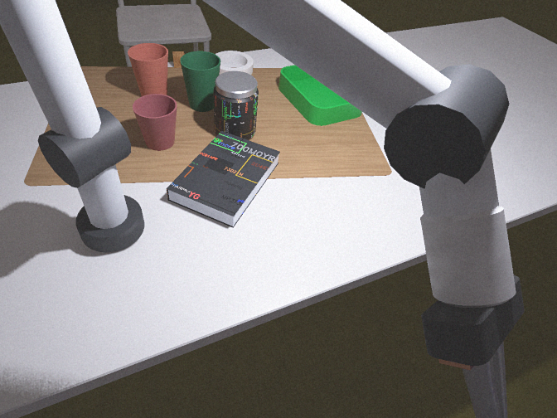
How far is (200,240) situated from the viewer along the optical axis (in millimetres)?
605

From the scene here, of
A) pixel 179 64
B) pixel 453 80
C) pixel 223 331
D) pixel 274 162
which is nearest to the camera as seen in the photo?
pixel 453 80

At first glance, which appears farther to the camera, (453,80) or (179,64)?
(179,64)

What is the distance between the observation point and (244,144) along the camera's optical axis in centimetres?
73.2

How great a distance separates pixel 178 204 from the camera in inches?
25.56

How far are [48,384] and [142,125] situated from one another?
439 mm

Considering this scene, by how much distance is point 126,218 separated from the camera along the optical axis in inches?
22.59

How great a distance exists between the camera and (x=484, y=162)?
30.2 centimetres

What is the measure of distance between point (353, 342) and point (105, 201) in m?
1.095

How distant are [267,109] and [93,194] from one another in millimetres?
479

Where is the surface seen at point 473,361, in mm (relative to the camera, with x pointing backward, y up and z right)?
(-289, -111, 142)

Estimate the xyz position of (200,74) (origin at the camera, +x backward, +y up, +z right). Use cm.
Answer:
(-76.3, 27.0, -15.8)

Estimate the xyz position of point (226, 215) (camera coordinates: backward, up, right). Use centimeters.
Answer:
(-61.7, -1.0, -8.4)

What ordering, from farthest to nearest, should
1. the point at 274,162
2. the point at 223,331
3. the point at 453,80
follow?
the point at 274,162 → the point at 223,331 → the point at 453,80

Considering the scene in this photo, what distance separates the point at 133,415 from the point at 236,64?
1054 millimetres

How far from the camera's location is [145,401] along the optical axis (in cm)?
115.8

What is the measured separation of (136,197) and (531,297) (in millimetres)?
1602

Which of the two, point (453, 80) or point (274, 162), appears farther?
point (274, 162)

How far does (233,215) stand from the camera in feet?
1.999

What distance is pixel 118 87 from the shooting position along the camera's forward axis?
2.866 ft

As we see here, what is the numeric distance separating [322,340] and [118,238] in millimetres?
987

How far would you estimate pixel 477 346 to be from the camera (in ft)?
0.941
